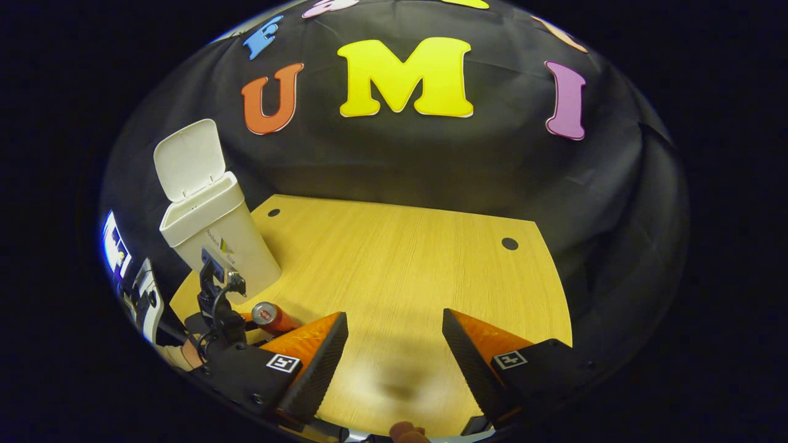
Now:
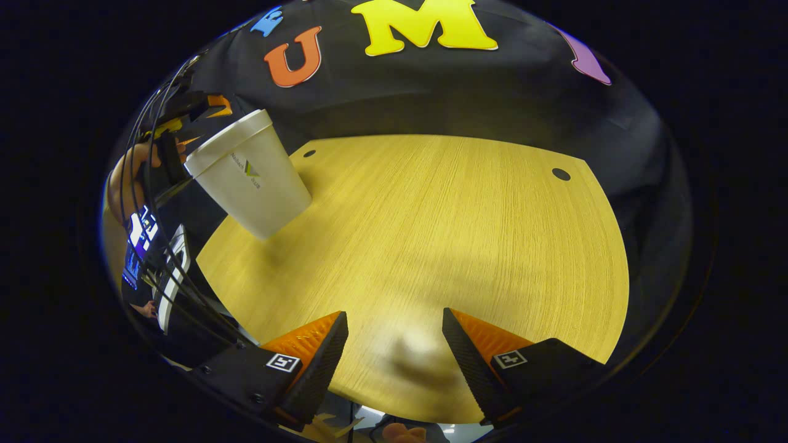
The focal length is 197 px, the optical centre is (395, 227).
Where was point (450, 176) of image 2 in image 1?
[410, 255]
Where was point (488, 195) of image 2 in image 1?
[444, 275]
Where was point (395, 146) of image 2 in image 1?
[358, 216]
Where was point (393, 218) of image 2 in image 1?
[360, 299]
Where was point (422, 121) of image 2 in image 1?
[385, 191]
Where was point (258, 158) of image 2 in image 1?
[232, 236]
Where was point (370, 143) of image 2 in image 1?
[334, 209]
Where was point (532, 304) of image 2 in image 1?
hidden
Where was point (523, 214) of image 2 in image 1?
[475, 290]
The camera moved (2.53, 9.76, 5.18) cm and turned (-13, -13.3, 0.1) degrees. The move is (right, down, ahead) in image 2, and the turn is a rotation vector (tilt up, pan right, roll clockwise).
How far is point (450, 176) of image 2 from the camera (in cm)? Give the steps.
Match in image 1: (410, 255)
Lens distortion: too large to triangulate
Depth ≈ 41.0 cm
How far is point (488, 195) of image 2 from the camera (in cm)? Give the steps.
Match in image 1: (444, 275)
Lens distortion: too large to triangulate
Depth ≈ 35.2 cm
